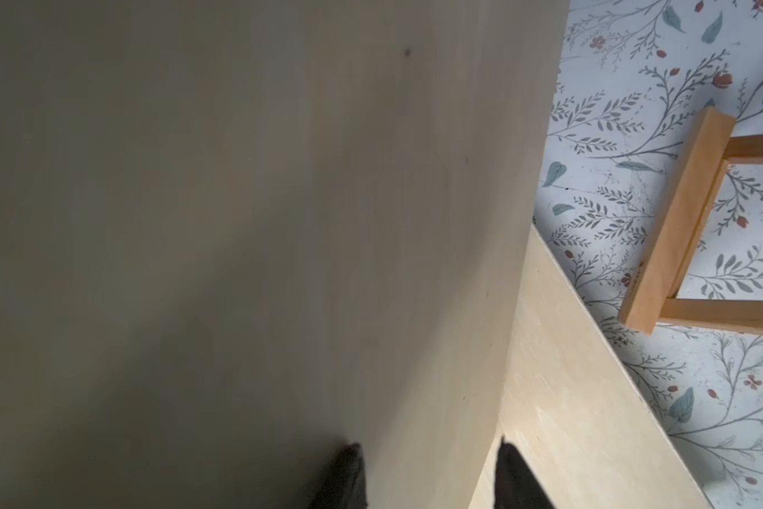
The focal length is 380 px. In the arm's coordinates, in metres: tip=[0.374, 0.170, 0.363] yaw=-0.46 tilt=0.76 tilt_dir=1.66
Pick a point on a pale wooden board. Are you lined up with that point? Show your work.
Pale wooden board: pixel (576, 418)
Spot straight below the gripper: (574, 358)
Gap right in the image ≈ -0.001 m
Gap up in the image ≈ -0.051 m
Image right, in the arm's axes = (cos(yaw), sin(yaw)) = (cos(-0.46), sin(-0.46)) = (0.896, -0.444)
Image up, in the arm's axes = (-sin(yaw), cos(yaw)) = (0.444, 0.896)
Move = gap right · image right + gap up · image up = -0.001 · (0.896, -0.444) + (-0.051) · (0.444, 0.896) = (-0.024, -0.045) m
Target = tip + move = (0.374, 0.170) + (-0.024, -0.045) = (0.350, 0.125) m
Length of the move = √((-0.024)² + (-0.045)²) = 0.051 m
Lined up (within 0.02 m)? 0.051 ≥ 0.02, so no
